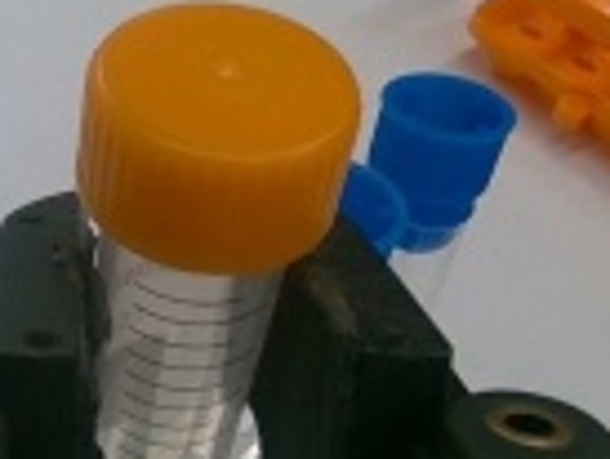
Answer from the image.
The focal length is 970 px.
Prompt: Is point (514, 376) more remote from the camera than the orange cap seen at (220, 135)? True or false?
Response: True

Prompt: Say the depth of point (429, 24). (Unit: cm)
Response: 40.6 cm

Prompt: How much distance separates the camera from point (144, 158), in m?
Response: 0.077 m

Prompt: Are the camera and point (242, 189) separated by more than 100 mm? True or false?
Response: False

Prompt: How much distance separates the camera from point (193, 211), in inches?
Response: 3.1 in

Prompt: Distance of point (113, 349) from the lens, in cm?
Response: 8.8 cm

